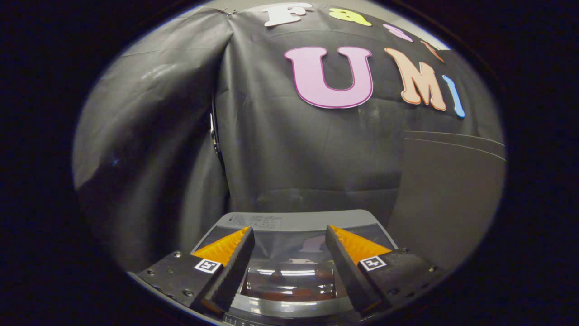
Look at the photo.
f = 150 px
For this image, determine the depth of the black cloth wall @ (312,154). Use inches. Answer in a sentence.
It's roughly 17.7 inches from the lens.
For this image, determine the depth of the surface at (316,129). Use inches. Answer in a sentence.
It's roughly 16.8 inches from the lens.
For this image, determine the depth of the surface at (275,152). Use inches. Answer in a sentence.
It's roughly 18.1 inches from the lens.
For this image, determine the depth of the surface at (263,105). Use inches. Answer in a sentence.
It's roughly 16.7 inches from the lens.
For this image, determine the depth of the surface at (412,111). Use inches. Answer in a sentence.
It's roughly 13.8 inches from the lens.
